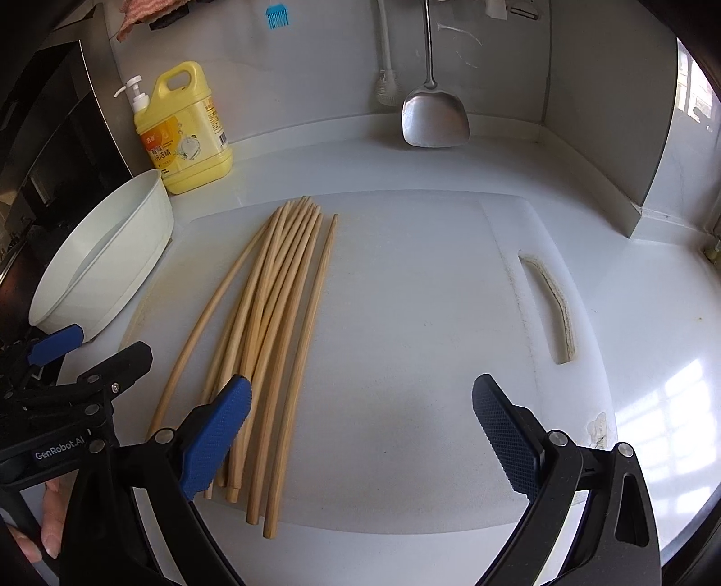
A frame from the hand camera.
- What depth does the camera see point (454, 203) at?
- 23.6 cm.
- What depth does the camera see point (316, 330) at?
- 17.1 cm.
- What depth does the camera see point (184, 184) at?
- 36.1 cm.
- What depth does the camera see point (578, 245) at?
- 20.5 cm.
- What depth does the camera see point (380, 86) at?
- 31.8 cm.
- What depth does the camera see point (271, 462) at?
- 12.3 cm.
